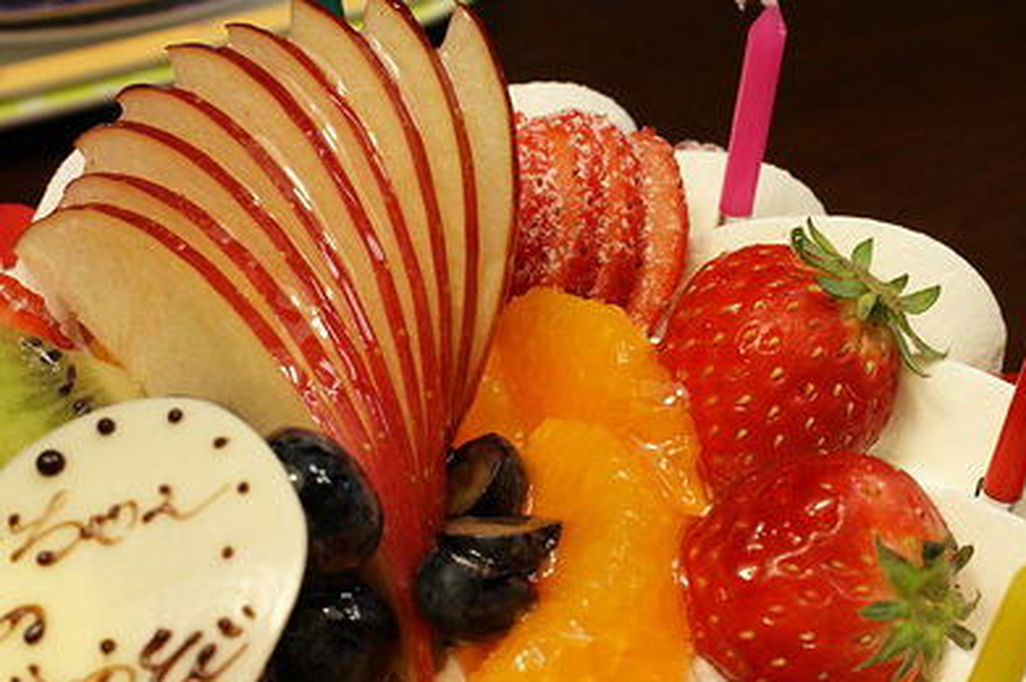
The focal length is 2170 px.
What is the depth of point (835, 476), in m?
0.27
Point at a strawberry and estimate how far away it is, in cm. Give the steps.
Position in the image: (825, 583)
Edges: (683, 565), (972, 604)
Apparent span = √((972 − 683)² + (604 − 565)²) = 292 px
Actual span ≈ 3.6 cm
Distance from the camera = focal length × actual span / apparent span = 2170 × 3.6 / 292 = 26.8 cm
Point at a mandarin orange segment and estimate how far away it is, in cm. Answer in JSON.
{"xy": [557, 651], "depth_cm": 26.3}
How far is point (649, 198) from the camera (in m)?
0.33
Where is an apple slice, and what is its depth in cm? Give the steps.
Position in the image: (371, 177)
Edges: (297, 3), (439, 486)
Apparent span = √((439 − 297)² + (486 − 3)²) = 503 px
Actual span ≈ 6.5 cm
Distance from the camera = focal length × actual span / apparent span = 2170 × 6.5 / 503 = 28.0 cm
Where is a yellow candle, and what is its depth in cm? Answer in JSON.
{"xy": [1001, 664], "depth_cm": 23.2}
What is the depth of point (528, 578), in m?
0.27
